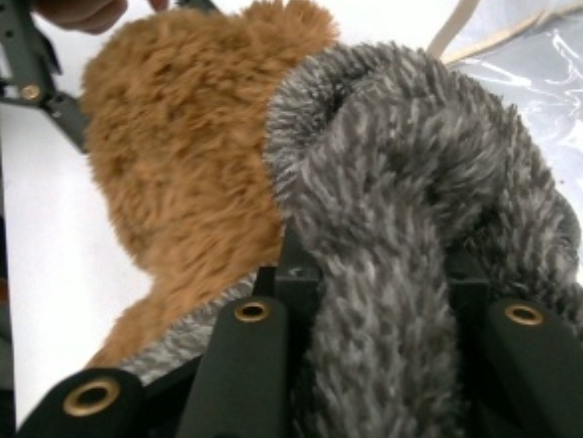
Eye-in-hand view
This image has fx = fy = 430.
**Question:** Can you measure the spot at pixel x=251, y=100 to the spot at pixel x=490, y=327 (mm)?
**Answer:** 132 millimeters.

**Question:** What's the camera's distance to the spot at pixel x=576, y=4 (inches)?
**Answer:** 12.5 inches.

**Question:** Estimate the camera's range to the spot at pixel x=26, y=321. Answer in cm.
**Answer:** 25.7 centimeters.

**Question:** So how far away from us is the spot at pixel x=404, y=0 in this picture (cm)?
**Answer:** 35.1 centimeters.

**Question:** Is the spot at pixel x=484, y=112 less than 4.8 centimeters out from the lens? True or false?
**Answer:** False.

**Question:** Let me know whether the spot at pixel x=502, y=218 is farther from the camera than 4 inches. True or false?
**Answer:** False.

